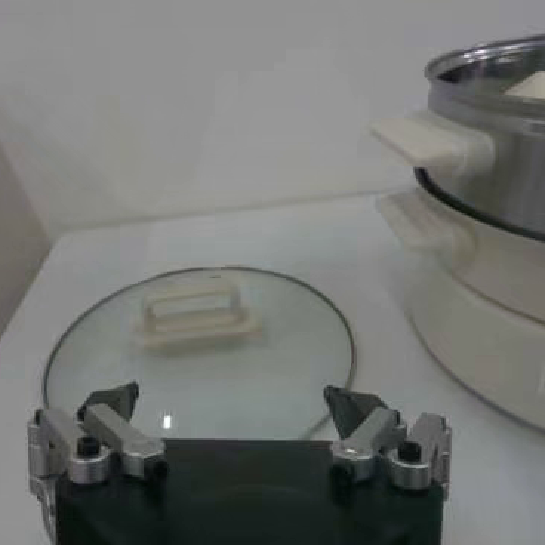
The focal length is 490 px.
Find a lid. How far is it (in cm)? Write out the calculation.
Position in the image: (230, 339)
Opposite edges: (54, 352), (354, 352)
Size in pixels = 354 - 54 = 300 px
True size ~ 27.9 cm
Depth = focal length * true size / size in pixels = 490 * 27.9 / 300 = 45.6 cm
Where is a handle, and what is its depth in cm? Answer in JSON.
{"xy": [440, 147], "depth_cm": 28.0}
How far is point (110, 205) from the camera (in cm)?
70.2
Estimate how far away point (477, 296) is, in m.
0.330
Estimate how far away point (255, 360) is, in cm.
43.0
